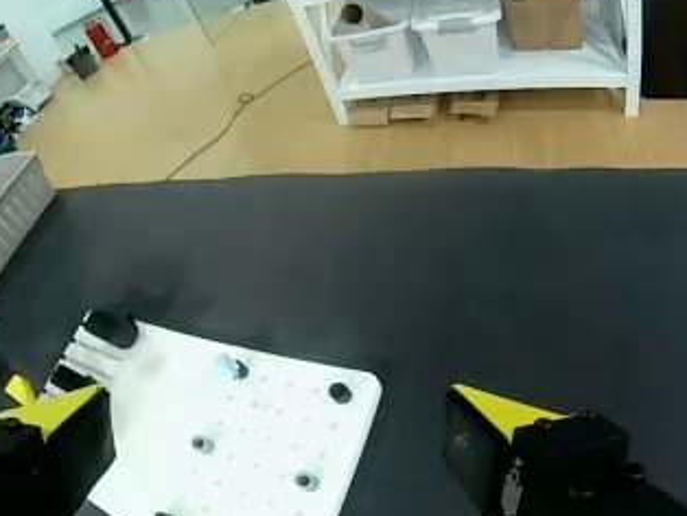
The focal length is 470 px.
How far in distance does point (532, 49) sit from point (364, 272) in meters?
1.512

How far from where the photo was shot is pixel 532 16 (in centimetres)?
135.7

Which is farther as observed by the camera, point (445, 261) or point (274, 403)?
point (445, 261)

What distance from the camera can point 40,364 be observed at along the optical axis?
39.2 centimetres

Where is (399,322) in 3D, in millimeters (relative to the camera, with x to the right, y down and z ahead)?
(38, 44, 314)

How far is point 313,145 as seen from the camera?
1.807 metres

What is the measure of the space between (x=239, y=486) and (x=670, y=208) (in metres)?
0.365

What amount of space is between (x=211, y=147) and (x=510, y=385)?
6.642ft

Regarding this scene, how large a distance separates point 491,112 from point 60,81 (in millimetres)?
4455

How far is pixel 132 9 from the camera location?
11.788ft

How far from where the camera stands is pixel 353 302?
0.336 meters

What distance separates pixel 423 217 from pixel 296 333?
0.442 ft

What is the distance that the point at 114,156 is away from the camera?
236.0cm

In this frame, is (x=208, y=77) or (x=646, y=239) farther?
(x=208, y=77)

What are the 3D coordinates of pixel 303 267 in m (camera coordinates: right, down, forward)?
(-0.033, 0.008, 0.373)

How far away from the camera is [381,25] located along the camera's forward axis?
1.459 meters

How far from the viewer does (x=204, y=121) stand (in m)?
2.249

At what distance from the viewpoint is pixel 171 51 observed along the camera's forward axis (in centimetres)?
321.3

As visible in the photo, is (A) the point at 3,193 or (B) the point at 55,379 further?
(A) the point at 3,193

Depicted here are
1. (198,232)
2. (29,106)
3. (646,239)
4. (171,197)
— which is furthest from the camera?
(29,106)

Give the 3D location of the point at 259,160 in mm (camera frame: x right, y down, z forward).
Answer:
(-344, -401, 1859)

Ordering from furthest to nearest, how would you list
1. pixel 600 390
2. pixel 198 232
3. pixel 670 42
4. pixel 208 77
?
pixel 208 77 > pixel 670 42 > pixel 198 232 > pixel 600 390

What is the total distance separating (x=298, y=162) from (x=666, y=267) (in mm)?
1599
